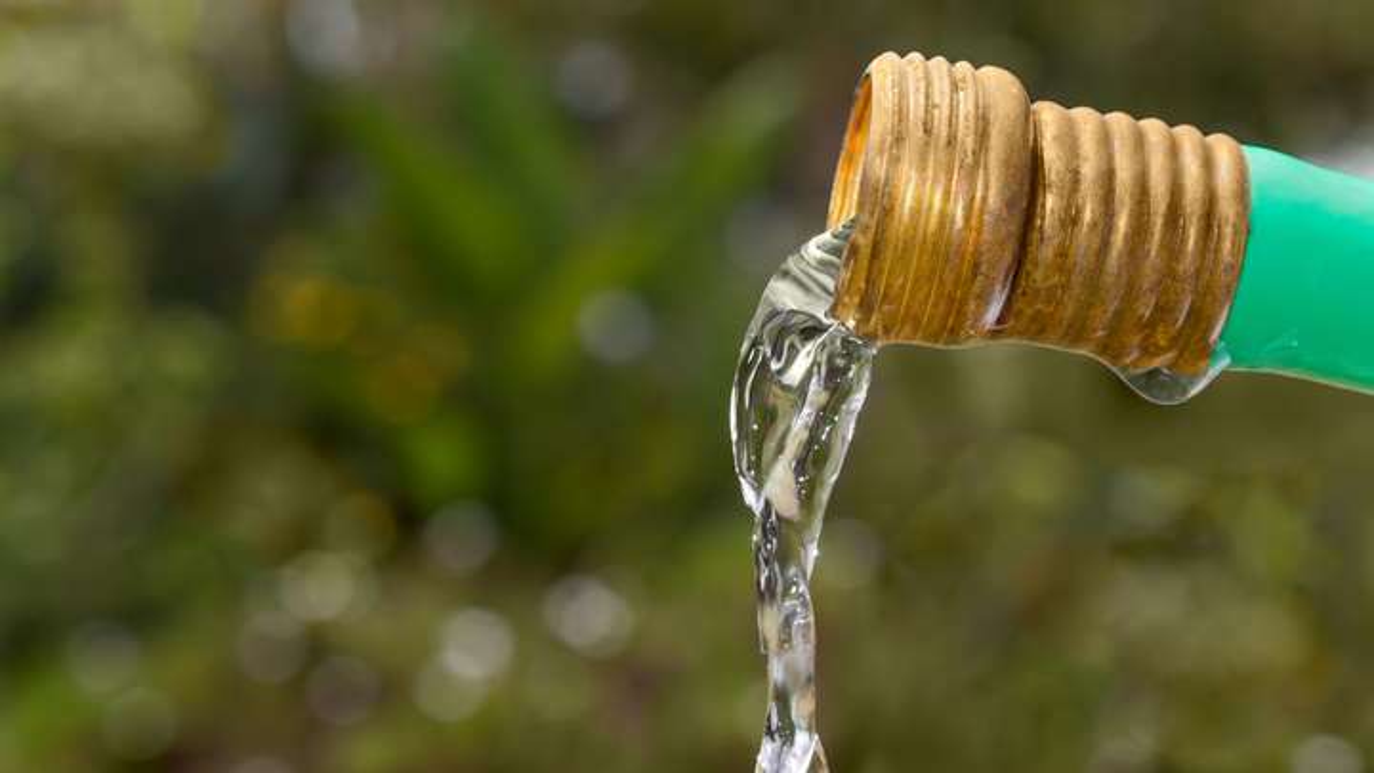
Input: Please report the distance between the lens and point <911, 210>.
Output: 230 millimeters.
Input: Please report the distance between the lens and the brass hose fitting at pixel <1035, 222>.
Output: 234 millimeters.
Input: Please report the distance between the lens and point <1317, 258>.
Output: 243 millimeters.
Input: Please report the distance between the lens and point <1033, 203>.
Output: 235 millimeters.
